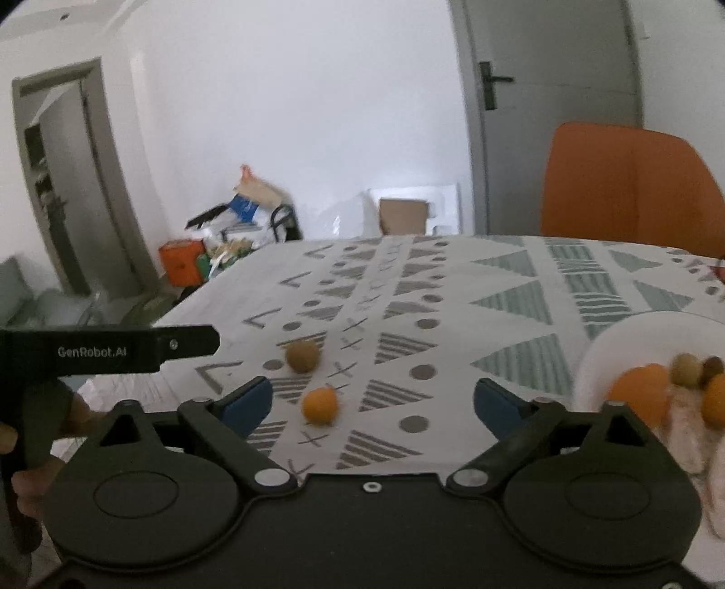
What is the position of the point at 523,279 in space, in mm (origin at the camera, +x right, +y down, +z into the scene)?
(156, -21, 325)

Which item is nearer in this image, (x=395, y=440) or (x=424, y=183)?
(x=395, y=440)

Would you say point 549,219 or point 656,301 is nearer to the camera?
point 656,301

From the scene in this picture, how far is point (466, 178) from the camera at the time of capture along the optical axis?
1499 millimetres

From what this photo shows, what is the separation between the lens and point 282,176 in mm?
1791

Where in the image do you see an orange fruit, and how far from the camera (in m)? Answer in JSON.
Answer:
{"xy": [320, 406], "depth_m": 0.213}

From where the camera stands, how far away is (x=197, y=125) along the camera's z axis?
68.75 inches

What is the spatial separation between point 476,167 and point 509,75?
0.481 metres

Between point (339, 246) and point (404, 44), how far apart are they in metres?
1.346

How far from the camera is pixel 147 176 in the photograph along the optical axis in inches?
80.61

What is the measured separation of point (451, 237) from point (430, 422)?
302 millimetres

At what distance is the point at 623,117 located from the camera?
1.058 meters

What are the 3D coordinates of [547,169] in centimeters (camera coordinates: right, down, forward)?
(32.4, -24.1, 53.5)

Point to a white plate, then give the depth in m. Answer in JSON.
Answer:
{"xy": [607, 354], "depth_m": 0.177}

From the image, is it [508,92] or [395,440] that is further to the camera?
[508,92]

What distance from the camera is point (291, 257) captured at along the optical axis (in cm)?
48.2

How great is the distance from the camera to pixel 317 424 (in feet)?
0.711

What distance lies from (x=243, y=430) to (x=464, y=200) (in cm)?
162.0

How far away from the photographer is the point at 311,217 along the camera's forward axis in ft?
6.142
